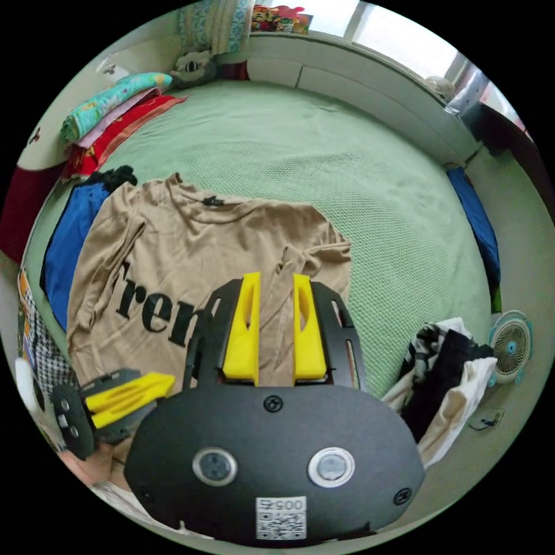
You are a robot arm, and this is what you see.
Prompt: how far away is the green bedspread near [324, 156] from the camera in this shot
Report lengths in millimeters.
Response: Maybe 320 millimeters.

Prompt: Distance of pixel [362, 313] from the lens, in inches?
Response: 8.6 inches from the camera.

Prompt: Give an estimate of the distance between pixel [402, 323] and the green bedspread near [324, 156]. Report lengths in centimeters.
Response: Approximately 40.1 centimeters.

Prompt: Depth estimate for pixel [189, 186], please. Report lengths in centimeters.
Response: Close to 23.4 centimeters.

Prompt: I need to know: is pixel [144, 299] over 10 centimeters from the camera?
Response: yes

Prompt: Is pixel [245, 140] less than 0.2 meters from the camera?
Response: no

